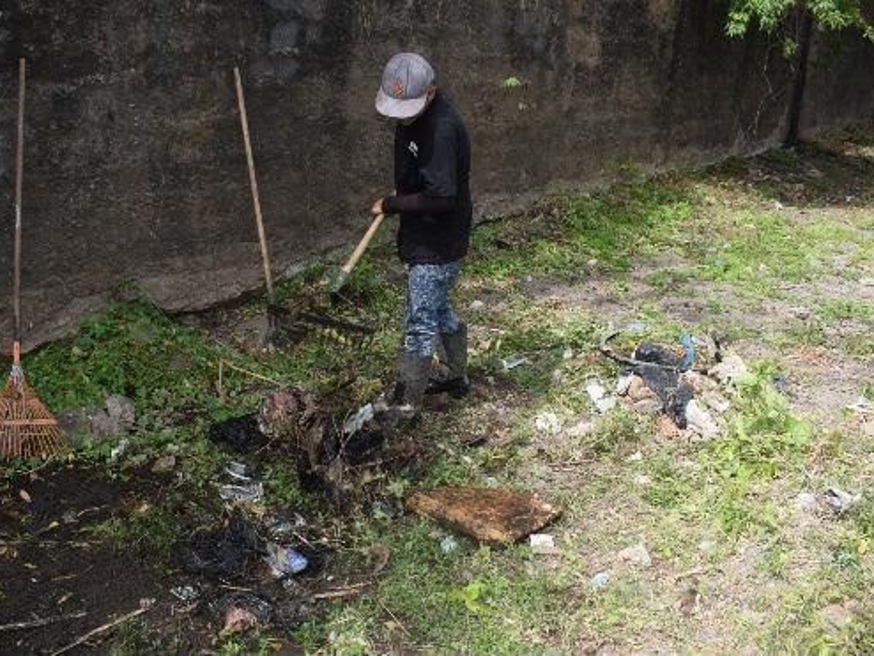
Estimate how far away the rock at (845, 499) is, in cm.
368.6
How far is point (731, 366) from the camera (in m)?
4.688
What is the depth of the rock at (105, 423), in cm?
438.7
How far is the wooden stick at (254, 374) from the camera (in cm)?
493.4
